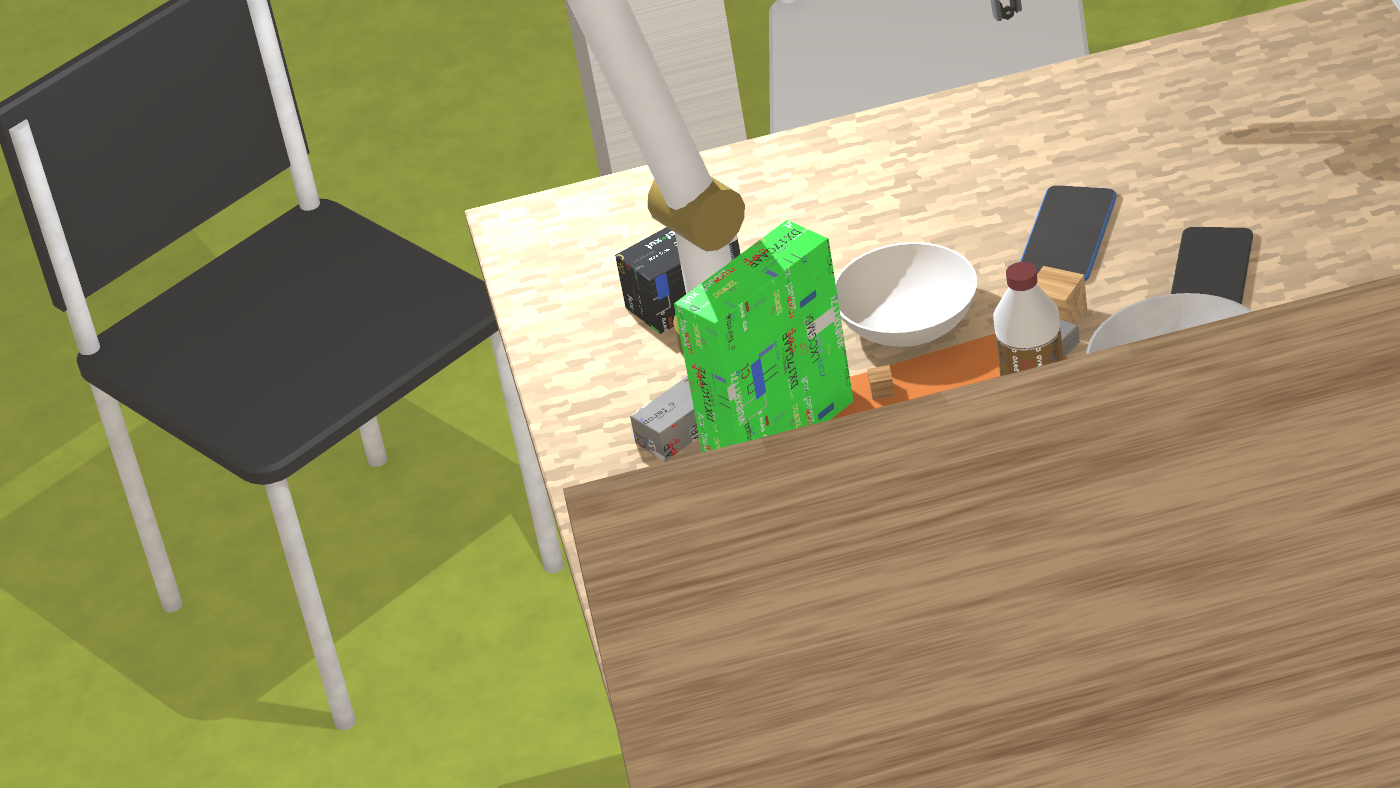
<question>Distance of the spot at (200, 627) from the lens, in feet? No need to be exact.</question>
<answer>Approximately 16 feet.</answer>
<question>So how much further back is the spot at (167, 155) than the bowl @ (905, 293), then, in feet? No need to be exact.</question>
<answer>3 feet, approximately.</answer>
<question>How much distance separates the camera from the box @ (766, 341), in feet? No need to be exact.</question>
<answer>Close to 12 feet.</answer>
